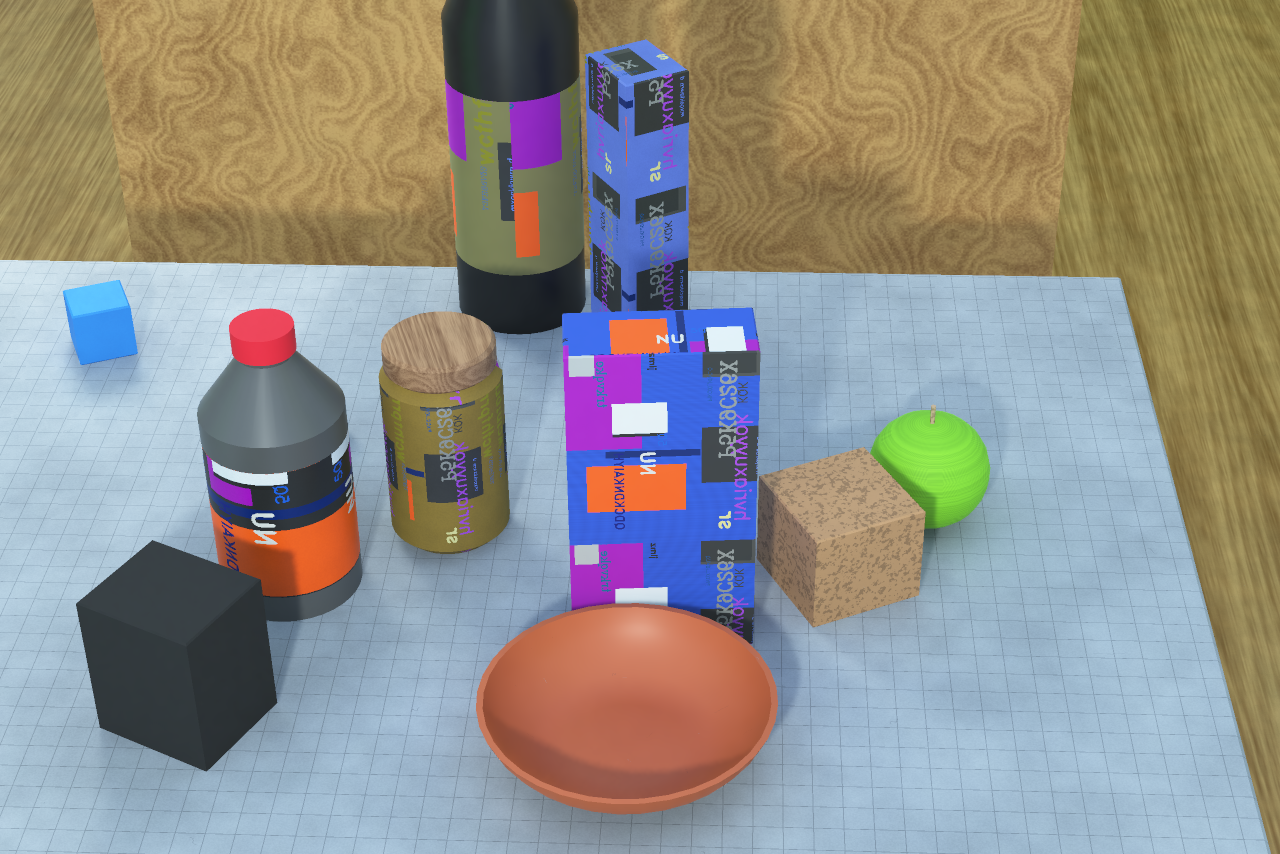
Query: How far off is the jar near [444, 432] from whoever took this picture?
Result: 107.5 centimetres.
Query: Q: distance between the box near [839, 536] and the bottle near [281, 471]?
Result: 26.4 centimetres.
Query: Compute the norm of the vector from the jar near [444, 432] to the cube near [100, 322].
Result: 29.1 centimetres.
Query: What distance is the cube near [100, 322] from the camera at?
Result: 126.3 centimetres.
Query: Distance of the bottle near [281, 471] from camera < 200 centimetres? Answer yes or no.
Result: Yes.
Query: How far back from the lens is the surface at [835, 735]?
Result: 101.0 centimetres.
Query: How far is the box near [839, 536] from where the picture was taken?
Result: 104.8 centimetres.
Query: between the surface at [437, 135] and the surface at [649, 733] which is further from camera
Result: The surface at [437, 135].
